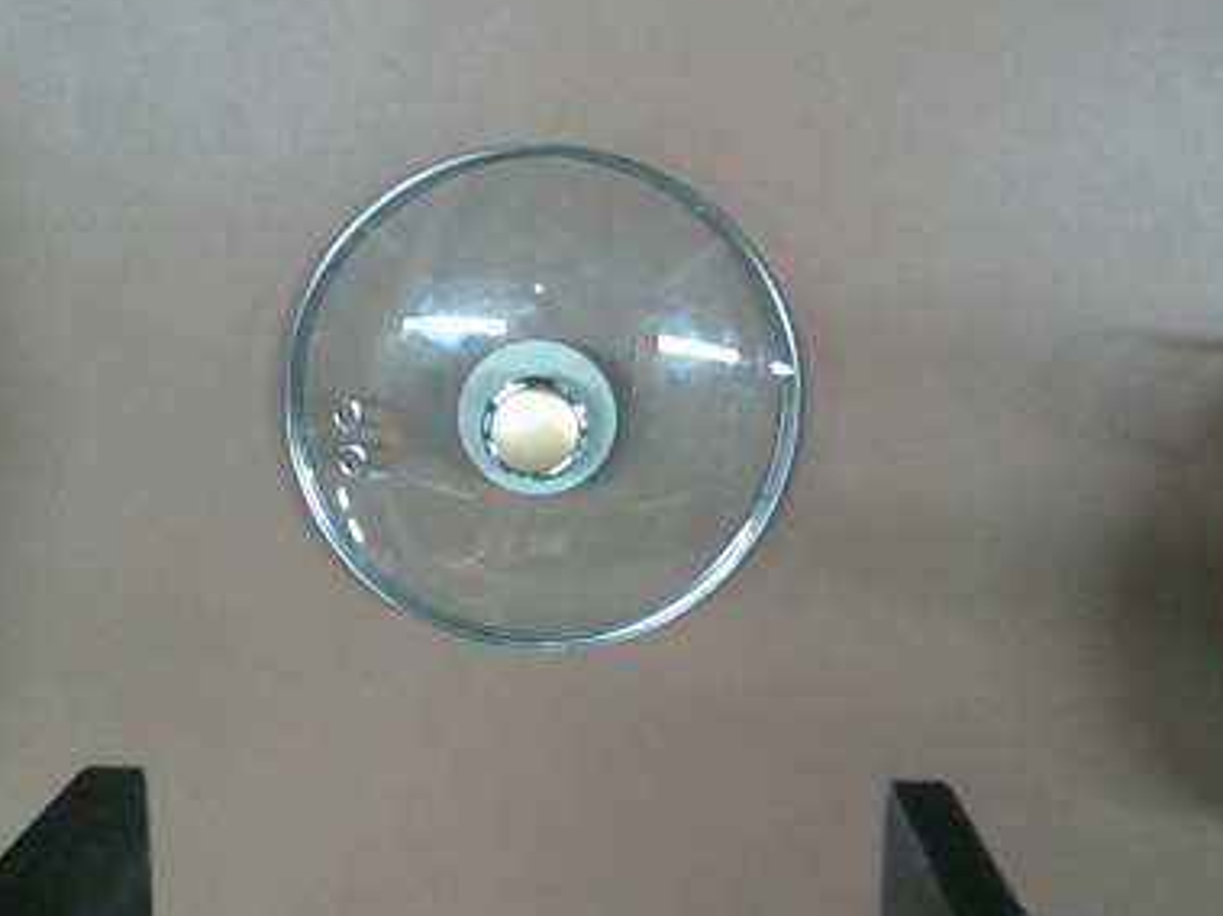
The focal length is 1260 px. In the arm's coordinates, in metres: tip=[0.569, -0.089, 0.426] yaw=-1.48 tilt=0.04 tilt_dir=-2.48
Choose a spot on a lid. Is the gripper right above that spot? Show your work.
Lid: pixel (546, 375)
Where the gripper would land: (556, 418)
Error right in the image ~ -0.005 m
Error up in the image ~ 0.016 m
Image right, in the arm's axes = (cos(yaw), sin(yaw)) = (cos(-1.48), sin(-1.48)) = (0.091, -0.996)
Image up, in the arm's axes = (-sin(yaw), cos(yaw)) = (0.996, 0.091)
Move = error right * image right + error up * image up = -0.005 * (0.091, -0.996) + 0.016 * (0.996, 0.091) = (0.015, 0.006) m
Target = tip + move = (0.569, -0.089) + (0.015, 0.006) = (0.584, -0.083) m
Distance to move = sqrt(0.015**2 + 0.006**2) = 0.016 m
Lined up (within 0.02 m)? 0.016 < 0.02, so yes
